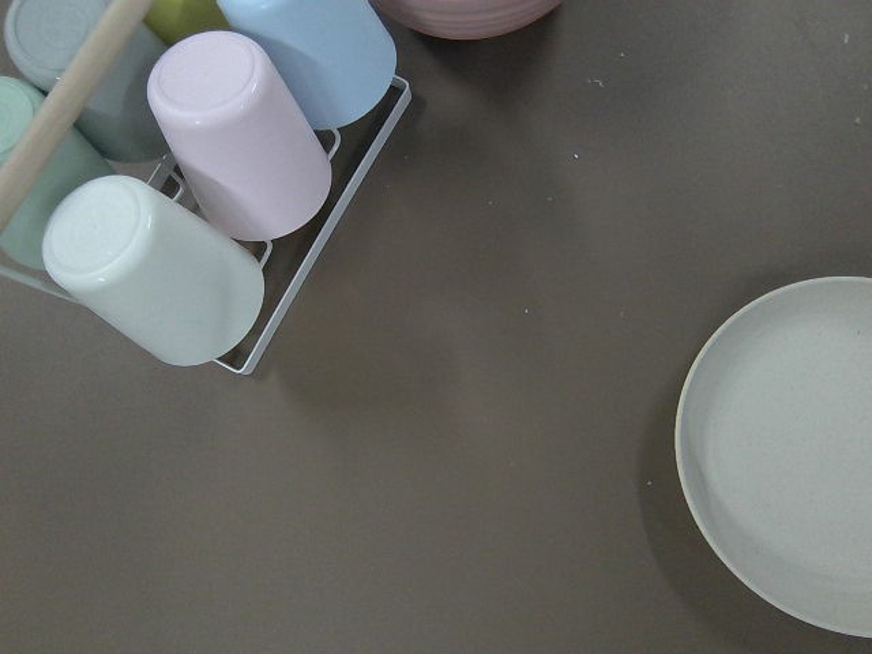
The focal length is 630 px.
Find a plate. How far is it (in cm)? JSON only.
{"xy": [773, 425], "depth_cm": 38.0}
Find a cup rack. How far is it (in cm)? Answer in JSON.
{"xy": [352, 146], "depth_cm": 44.3}
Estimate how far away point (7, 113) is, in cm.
29.2
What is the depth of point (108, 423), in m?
0.428
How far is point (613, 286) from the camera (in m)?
0.408
